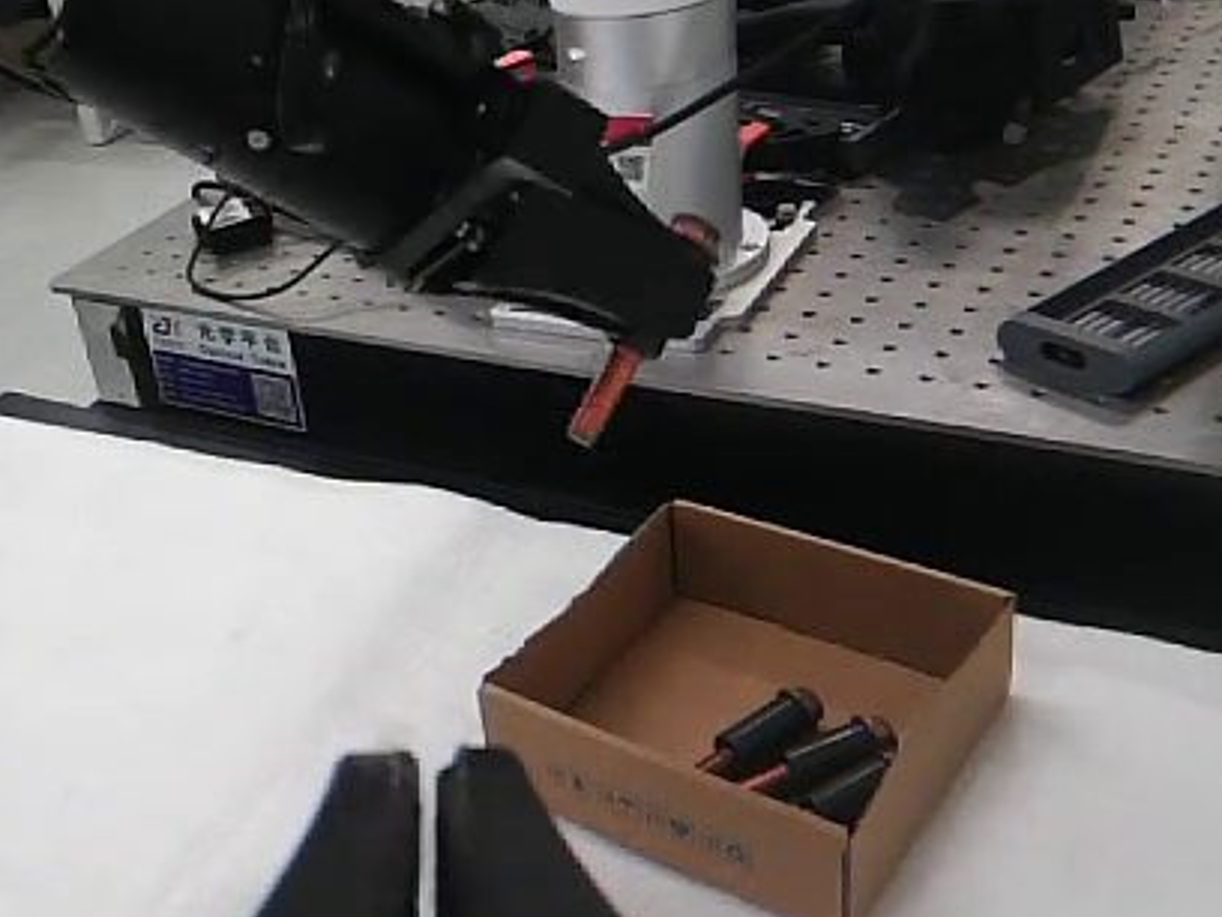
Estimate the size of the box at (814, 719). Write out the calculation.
Real size ≈ 15.8 cm
Edges: (565, 608), (953, 782)
Apparent size = sqrt((953 - 565)^2 + (782 - 608)^2) = 425 px
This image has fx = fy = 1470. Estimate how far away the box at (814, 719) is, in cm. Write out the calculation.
Distance from the camera = focal length * real size / apparent size = 1470 * 15.8 / 425 = 54.6 cm
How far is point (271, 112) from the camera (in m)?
0.37
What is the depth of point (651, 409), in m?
0.73
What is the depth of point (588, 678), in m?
0.61
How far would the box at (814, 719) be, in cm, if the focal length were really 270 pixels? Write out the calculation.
Distance from the camera = focal length * real size / apparent size = 270 * 15.8 / 425 = 10.0 cm
